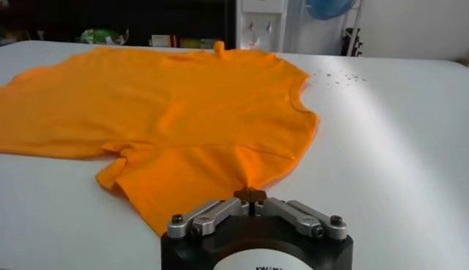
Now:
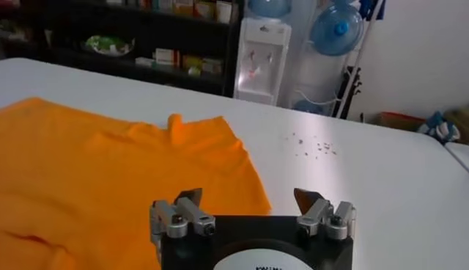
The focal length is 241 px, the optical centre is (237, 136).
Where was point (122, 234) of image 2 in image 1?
[189, 149]
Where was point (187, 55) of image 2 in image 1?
[184, 38]
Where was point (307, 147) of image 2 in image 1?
[336, 78]
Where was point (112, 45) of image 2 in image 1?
[107, 37]
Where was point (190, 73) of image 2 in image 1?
hidden
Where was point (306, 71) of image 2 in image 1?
[305, 40]
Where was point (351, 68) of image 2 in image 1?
[351, 30]
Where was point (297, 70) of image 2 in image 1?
[297, 40]
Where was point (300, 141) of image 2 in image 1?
[328, 75]
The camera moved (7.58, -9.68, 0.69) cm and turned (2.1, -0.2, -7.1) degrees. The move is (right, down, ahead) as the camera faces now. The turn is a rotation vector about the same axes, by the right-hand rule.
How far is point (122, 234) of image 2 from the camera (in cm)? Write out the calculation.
In image 1: (189, 149)
Lens distortion: small
Without the rotation = (189, 149) rotated by (-2.1, 0.2, 7.1) degrees = (188, 152)
Parallax in y = 152 - 234 = -82 px
Pixels from centre = 152 - 136 = 16 px
Depth = (focal length × move down - pixels from centre × move ahead) / parallax = (241 × (-9.68) - 16 × 0.69) / (-82) = (-2332.88 - 11.04) / (-82) = -2343.92 / (-82) = 28.6 cm
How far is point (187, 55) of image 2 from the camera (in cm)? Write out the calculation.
In image 1: (184, 38)
Lens distortion: small
Without the rotation = (184, 38) rotated by (-2.1, 0.2, 7.1) degrees = (197, 43)
Parallax in y = 43 - 55 = -12 px
Pixels from centre = 43 - 136 = -93 px
Depth = (focal length × move down - pixels from centre × move ahead) / parallax = (241 × (-9.68) - (-93) × 0.69) / (-12) = (-2332.88 - (-64.17)) / (-12) = -2268.71 / (-12) = 189.1 cm
